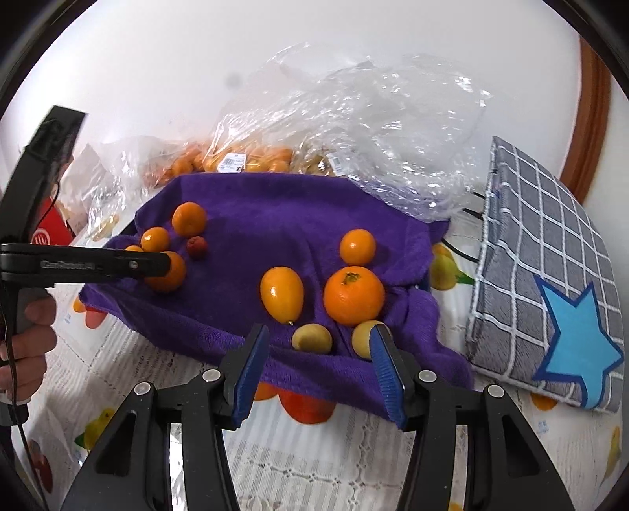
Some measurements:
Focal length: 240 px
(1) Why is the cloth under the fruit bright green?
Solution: The cloth under the fruit is actually purple, not green.
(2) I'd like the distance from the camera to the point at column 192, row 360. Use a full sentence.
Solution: The point at column 192, row 360 has a depth from the camera of 0.160 m.
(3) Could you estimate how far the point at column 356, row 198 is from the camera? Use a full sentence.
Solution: The distance between the lens and the point at column 356, row 198 is 0.254 m.
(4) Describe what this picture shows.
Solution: A black gripper with blue-tipped jaws is held over a purple cloth with orange and tan fruits on it, with clear plastic bags behind and a gray checked fabric item with a blue star at the right.
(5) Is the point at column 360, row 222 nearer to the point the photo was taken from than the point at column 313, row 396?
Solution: No.
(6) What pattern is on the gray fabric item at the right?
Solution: It has a grid of white lines, with a blue star on it.
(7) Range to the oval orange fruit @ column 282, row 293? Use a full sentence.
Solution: Measured from the camera, the oval orange fruit @ column 282, row 293 is 0.167 m away.
